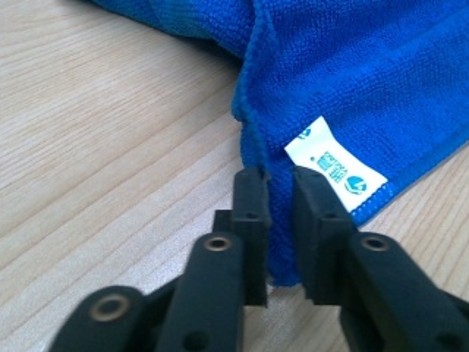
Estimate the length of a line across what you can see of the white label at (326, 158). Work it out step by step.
Real size ≈ 3.0 cm
Edge pixels: (301, 133), (366, 197)
Size in pixels = √((366 − 301)² + (197 − 133)²) = 91 px
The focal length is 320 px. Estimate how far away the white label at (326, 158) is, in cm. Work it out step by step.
Depth = focal length × real size ÷ size in pixels = 320 × 3.0 ÷ 91 = 10.5 cm
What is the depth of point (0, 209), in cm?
11.4
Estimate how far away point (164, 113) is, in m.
0.135
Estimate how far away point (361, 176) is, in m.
0.103
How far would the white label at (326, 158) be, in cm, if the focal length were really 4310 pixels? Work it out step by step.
Depth = focal length × real size ÷ size in pixels = 4310 × 3.0 ÷ 91 = 142.1 cm
